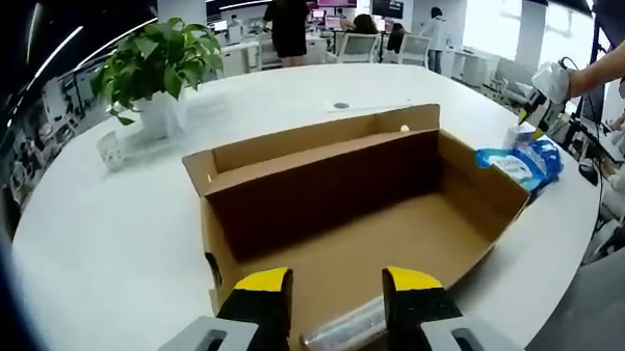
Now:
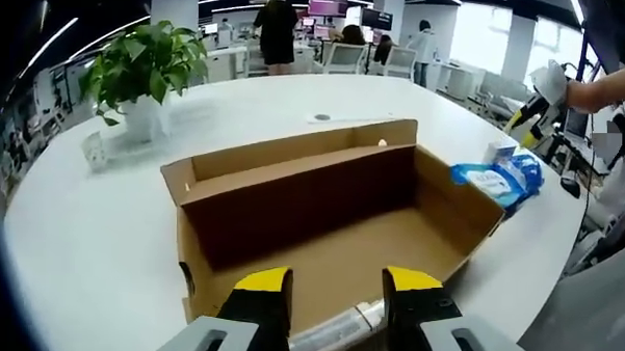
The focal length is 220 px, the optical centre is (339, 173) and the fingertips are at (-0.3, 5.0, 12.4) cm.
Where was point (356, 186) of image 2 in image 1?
[381, 171]
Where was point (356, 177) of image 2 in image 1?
[382, 161]
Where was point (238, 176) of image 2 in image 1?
[260, 165]
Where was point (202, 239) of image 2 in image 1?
[226, 229]
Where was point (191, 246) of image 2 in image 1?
[216, 237]
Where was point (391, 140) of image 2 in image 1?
[414, 125]
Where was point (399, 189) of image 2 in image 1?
[425, 174]
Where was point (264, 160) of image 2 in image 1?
[286, 149]
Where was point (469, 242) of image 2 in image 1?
[494, 227]
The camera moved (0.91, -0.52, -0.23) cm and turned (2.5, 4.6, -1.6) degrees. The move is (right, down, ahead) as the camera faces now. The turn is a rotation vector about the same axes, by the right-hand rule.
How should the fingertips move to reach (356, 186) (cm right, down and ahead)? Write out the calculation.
In image 1: (381, 171)
Lens distortion: small
With the camera's turn undone = (381, 171) rotated by (-2.5, -4.6, 1.6) degrees = (363, 181)
Disparity in x = 363 - 356 = 7 px, too small to triangulate
Estimated depth: about 26.3 cm
Right of the camera = (x - centre x) * depth / focal length = (356 - 339) * 26.3 / 220 = 2.0 cm
Down from the camera = (y - centre y) * depth / focal length = (186 - 173) * 26.3 / 220 = 1.6 cm
Offset = (right, down, depth) - fingertips = (2.0, 1.6, 26.3) - (-0.3, 5.0, 12.4) = (2.3, -3.4, 13.9) cm
Would closing now pinch that exact spot? no
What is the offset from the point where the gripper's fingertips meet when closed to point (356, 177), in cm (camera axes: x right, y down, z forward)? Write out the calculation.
In image 1: (382, 161)
Lens distortion: small
With the camera's turn undone = (382, 161) rotated by (-2.5, -4.6, 1.6) degrees = (364, 172)
Disparity in x = 364 - 356 = 8 px, too small to triangulate
Estimated depth: about 25.6 cm
Right of the camera = (x - centre x) * depth / focal length = (356 - 339) * 25.6 / 220 = 2.0 cm
Down from the camera = (y - centre y) * depth / focal length = (177 - 173) * 25.6 / 220 = 0.5 cm
Offset = (right, down, depth) - fingertips = (2.0, 0.5, 25.6) - (-0.3, 5.0, 12.4) = (2.3, -4.5, 13.2) cm
Would closing now pinch that exact spot? no
